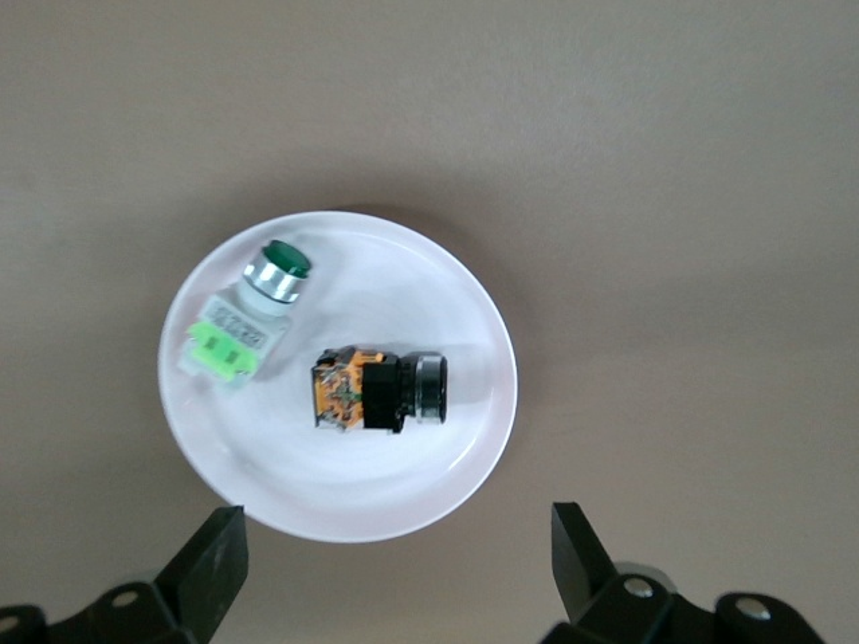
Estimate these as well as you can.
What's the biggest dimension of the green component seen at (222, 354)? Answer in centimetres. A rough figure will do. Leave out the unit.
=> 4
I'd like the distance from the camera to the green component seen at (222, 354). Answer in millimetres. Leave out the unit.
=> 252
